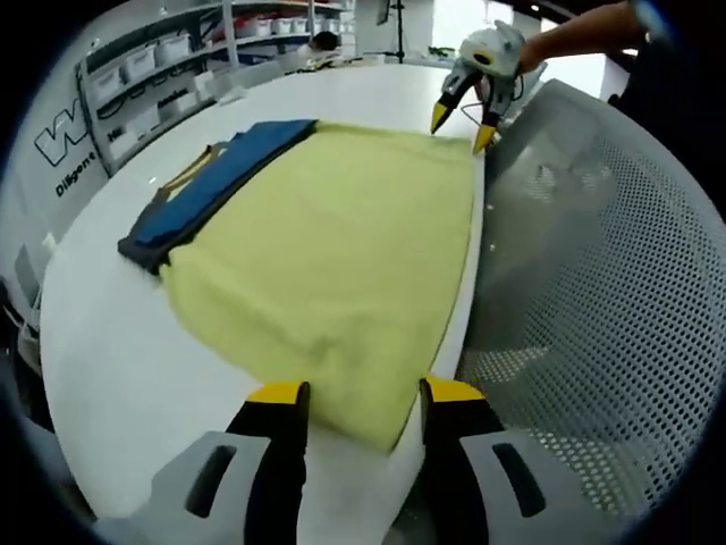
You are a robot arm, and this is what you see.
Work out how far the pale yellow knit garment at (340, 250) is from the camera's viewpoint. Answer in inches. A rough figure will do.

7 in

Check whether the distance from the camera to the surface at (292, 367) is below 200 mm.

yes

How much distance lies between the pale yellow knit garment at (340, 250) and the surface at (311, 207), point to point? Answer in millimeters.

63 mm

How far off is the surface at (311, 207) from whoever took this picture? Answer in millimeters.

213 mm

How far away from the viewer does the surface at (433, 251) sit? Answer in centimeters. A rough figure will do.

18 cm

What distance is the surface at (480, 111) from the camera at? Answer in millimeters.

442 mm

